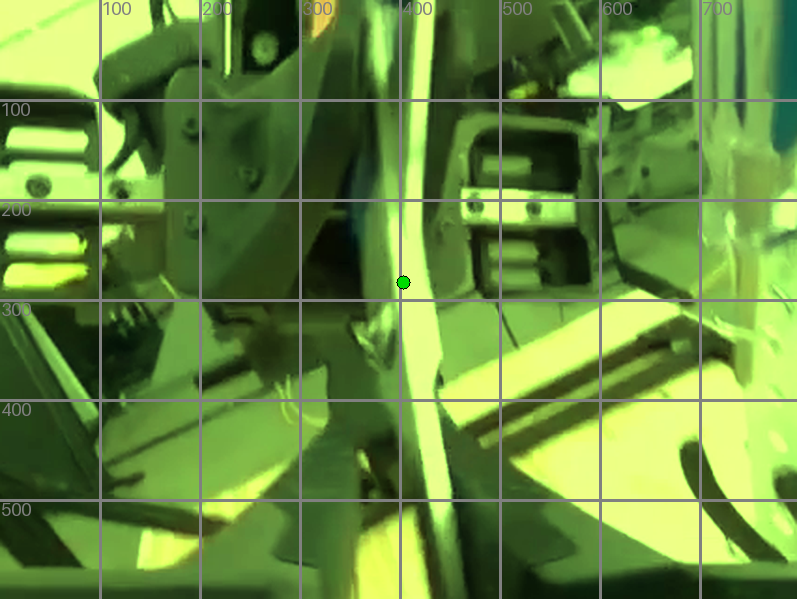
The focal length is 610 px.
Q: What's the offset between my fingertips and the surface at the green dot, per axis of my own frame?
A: For the jaws to reach the surface at the green dot, they need to travel 0.0 centimeters right, 3.1 centimeters up and 0.4 centimeters back.
